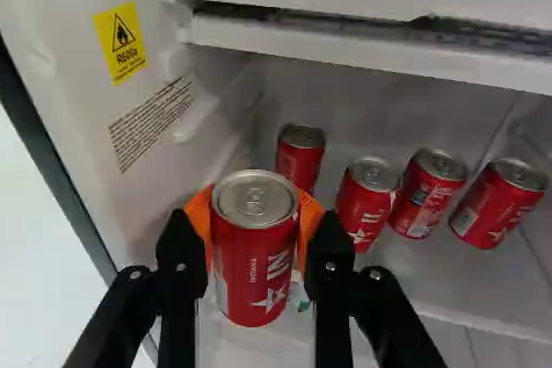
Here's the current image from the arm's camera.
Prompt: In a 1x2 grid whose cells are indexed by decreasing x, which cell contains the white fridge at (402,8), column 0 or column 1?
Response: column 0

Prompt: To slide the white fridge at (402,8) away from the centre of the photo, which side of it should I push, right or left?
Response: left

